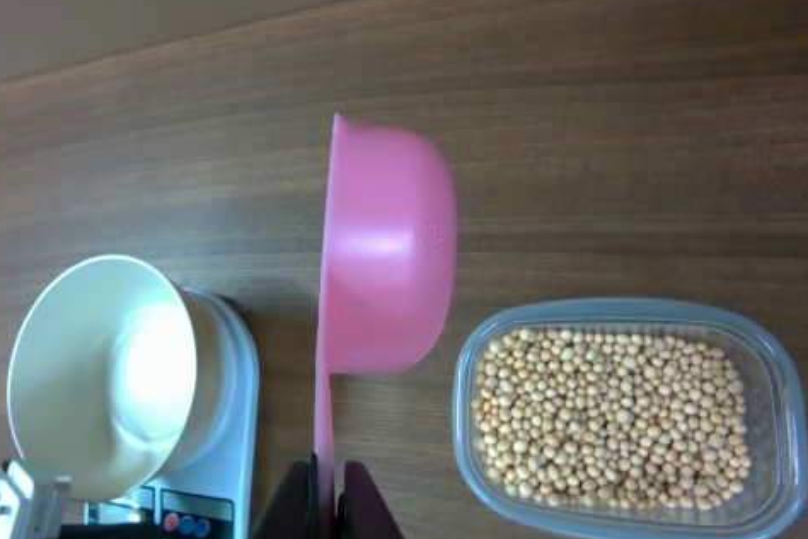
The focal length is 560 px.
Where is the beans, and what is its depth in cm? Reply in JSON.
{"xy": [616, 408], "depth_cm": 30.2}
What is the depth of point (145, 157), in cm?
54.0
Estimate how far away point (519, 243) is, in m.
0.387
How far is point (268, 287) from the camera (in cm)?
45.7
